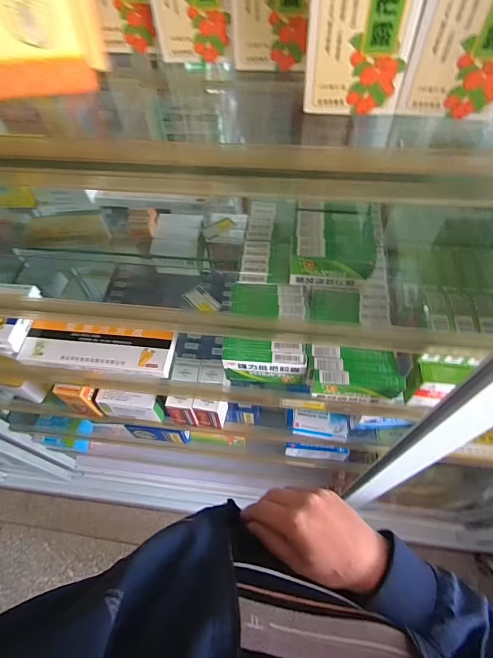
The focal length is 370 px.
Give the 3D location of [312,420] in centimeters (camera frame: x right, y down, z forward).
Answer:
(13.2, 18.2, 74.4)

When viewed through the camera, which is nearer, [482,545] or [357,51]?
[357,51]

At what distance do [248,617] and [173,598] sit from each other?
5.2 centimetres

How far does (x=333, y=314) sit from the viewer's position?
0.588 metres

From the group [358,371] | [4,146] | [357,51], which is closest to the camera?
[357,51]

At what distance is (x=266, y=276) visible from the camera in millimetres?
630

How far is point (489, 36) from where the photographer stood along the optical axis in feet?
0.743

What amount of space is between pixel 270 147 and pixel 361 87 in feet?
2.382

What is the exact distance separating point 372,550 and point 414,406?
27.7 centimetres

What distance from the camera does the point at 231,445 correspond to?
44.76 inches

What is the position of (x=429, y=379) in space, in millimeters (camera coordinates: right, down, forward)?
(251, 69, 514)

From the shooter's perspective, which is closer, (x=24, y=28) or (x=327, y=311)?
(x=24, y=28)

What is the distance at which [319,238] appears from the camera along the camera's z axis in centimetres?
57.6

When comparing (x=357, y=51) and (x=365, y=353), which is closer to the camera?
(x=357, y=51)

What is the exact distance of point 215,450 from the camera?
1.151 metres

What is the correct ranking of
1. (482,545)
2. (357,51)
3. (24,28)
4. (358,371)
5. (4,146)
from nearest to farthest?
(24,28) < (357,51) < (358,371) < (4,146) < (482,545)

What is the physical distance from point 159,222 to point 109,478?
2.939ft

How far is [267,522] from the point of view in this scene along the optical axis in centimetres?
37.8

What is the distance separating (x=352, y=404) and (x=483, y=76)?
0.436 meters

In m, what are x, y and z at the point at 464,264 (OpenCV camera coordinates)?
(0.356, -0.105, 0.612)

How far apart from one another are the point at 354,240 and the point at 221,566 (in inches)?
17.87

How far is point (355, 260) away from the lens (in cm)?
54.9

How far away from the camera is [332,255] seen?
1.832 ft
